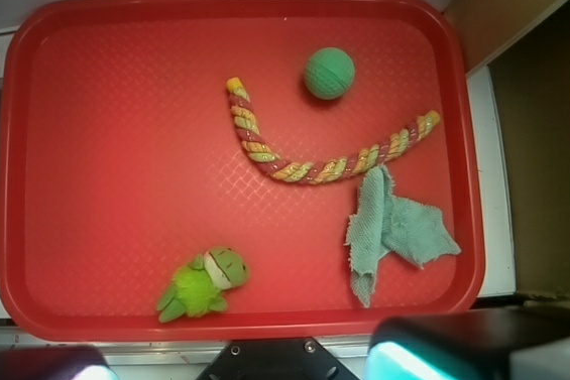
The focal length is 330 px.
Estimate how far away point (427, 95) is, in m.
0.293
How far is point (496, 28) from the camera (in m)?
0.240
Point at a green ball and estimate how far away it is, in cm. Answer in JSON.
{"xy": [329, 74], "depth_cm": 26.1}
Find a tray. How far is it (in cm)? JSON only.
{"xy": [70, 139], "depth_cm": 28.3}
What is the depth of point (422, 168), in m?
0.286
